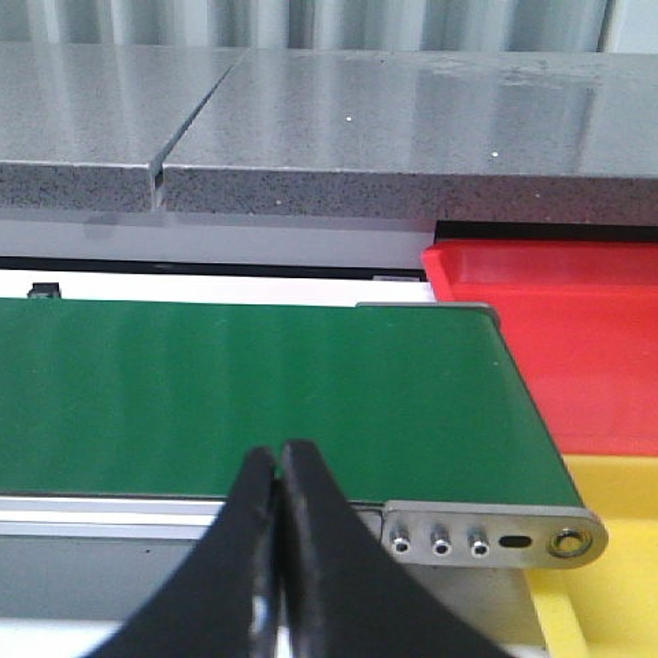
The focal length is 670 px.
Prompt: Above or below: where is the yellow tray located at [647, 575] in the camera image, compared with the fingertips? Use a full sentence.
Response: The yellow tray located at [647, 575] appears below the fingertips in the camera image.

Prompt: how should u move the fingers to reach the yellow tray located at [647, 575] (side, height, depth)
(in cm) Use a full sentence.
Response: Reaching the yellow tray located at [647, 575] means the fingers travel 16.3cm right, 14.6cm down and 14.8cm forward.

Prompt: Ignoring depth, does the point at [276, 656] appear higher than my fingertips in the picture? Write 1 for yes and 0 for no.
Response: 0.

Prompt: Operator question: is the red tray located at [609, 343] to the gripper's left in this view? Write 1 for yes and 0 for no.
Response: 0

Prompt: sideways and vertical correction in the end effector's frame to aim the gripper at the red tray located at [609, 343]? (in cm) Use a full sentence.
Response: The alignment correction needed for the red tray located at [609, 343] in the end effector's frame is 22.8cm right and 11.5cm down.

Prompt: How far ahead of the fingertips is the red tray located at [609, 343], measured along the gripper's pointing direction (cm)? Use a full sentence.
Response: Depth-wise, along the approach, the red tray located at [609, 343] lies in front of the fingers by 34.1cm.

